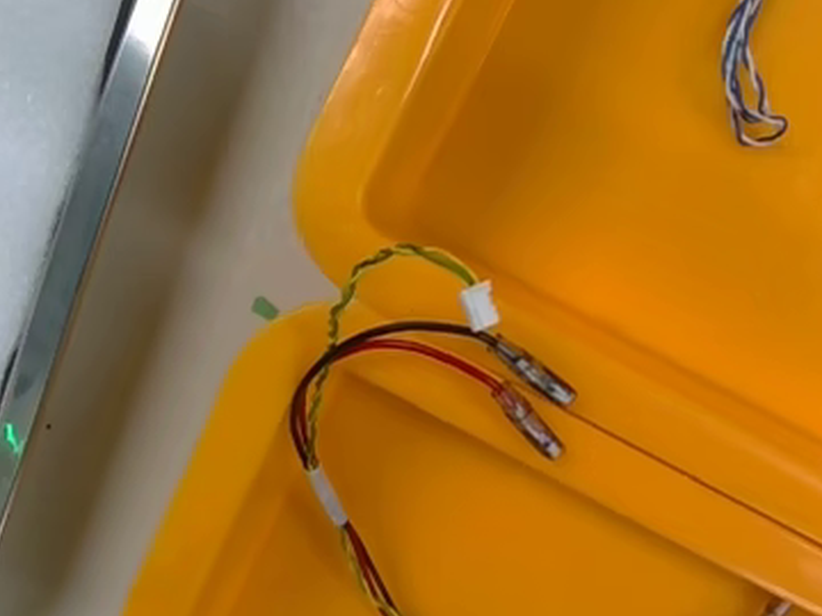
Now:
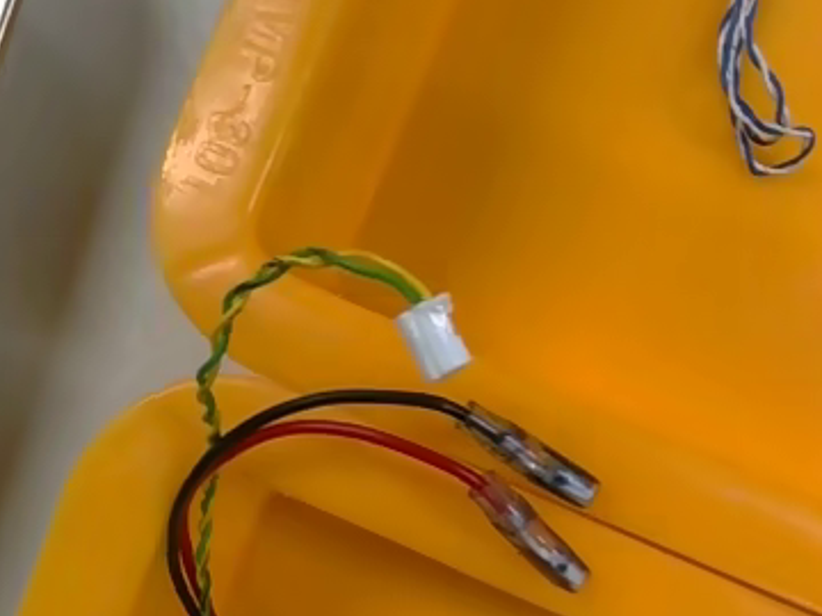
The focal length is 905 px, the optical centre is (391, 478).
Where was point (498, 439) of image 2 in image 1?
[514, 360]
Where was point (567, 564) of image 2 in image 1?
[550, 442]
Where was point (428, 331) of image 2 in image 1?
[476, 302]
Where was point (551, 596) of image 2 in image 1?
[539, 461]
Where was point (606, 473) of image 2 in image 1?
[582, 387]
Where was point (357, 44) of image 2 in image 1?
[441, 61]
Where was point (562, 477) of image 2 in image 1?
[552, 388]
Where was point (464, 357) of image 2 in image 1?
[496, 318]
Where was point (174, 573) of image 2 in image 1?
[292, 428]
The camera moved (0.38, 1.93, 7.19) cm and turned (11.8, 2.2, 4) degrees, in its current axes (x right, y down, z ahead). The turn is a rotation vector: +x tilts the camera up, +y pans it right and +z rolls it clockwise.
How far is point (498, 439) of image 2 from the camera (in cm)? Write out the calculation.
Match in image 1: (514, 360)
Lens distortion: small
Without the rotation = (514, 360) rotated by (-11.8, -2.2, -4) degrees = (476, 540)
Disparity in y = 540 - 439 = 101 px
Pixels from centre = 540 - 478 = 62 px
Depth = (focal length * move down - pixels from centre * move ahead) / disparity = (905 * 1.93 - 62 * 7.19) / 101 = (1746.65 - 445.78) / 101 = 1300.87 / 101 = 12.9 cm
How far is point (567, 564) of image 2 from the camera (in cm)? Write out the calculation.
Match in image 1: (550, 442)
Lens distortion: small
Without the rotation = (550, 442) rotated by (-11.8, -2.2, -4) degrees = (520, 619)
Disparity in y = 619 - 564 = 55 px
Pixels from centre = 619 - 478 = 141 px
Depth = (focal length * move down - pixels from centre * move ahead) / disparity = (905 * 1.93 - 141 * 7.19) / 55 = (1746.65 - 1013.79) / 55 = 732.86 / 55 = 13.3 cm
